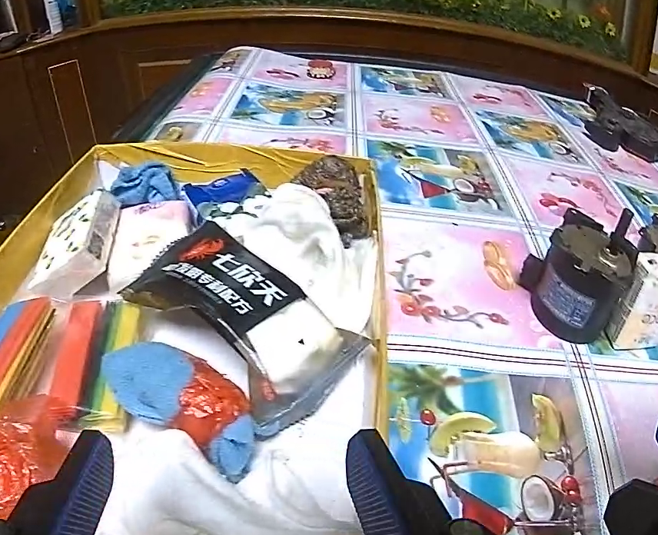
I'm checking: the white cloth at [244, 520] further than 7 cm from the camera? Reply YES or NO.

YES

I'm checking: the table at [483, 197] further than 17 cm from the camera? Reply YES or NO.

YES

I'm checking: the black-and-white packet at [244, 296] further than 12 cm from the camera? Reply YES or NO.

YES

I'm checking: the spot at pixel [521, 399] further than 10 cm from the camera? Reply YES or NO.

YES

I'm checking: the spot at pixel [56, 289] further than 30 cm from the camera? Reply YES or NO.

NO

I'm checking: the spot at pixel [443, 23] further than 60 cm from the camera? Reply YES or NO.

YES

